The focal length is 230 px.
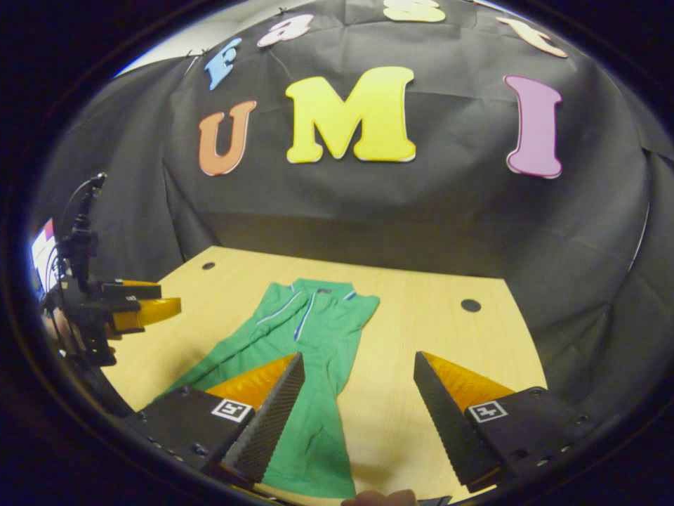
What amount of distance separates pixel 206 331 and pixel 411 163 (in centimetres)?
63.6

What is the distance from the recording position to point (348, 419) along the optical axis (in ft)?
0.80

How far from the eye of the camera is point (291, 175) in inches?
22.72

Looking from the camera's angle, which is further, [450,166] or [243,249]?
[243,249]

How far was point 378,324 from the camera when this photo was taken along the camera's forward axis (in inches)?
17.64

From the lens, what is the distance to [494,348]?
329 mm

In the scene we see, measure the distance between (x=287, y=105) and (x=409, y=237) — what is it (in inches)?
21.50

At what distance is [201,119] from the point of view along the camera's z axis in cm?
60.1

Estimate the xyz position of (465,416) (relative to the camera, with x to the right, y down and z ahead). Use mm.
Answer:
(49, 75, 56)

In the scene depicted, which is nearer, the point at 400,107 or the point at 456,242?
the point at 400,107

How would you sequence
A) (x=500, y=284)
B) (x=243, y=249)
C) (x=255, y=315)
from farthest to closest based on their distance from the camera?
(x=243, y=249), (x=500, y=284), (x=255, y=315)

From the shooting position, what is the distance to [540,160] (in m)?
0.30

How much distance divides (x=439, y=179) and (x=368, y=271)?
351 mm

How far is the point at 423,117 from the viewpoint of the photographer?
0.39 meters

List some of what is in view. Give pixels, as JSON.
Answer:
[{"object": "small screen", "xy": [48, 256]}]

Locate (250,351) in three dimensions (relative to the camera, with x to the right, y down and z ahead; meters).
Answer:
(-0.173, 0.210, 0.373)

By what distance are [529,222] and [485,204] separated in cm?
13.6

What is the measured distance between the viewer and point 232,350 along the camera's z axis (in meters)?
0.36
